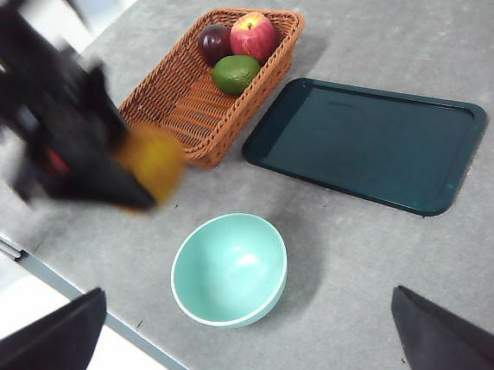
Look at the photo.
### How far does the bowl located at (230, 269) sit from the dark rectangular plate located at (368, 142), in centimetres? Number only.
22.8

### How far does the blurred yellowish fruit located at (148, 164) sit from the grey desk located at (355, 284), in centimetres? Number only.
24.0

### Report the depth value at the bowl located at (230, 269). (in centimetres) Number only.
43.9

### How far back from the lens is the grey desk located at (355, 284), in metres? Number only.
0.391

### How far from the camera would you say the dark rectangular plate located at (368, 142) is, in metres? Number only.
0.479

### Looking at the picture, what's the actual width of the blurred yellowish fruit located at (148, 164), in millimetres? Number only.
52

